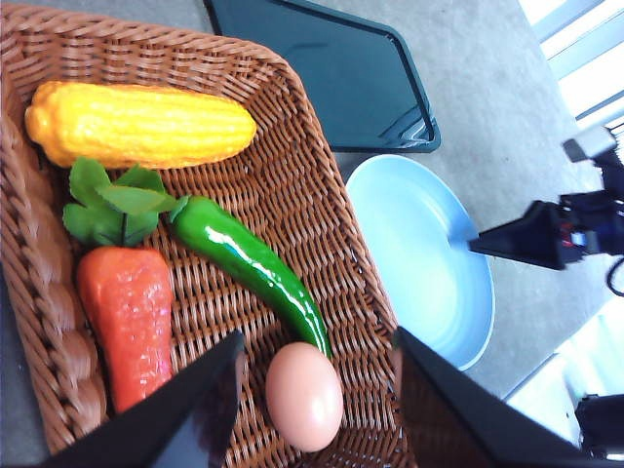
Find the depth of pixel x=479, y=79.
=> 687mm
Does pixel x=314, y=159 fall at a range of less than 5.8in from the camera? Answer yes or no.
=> no
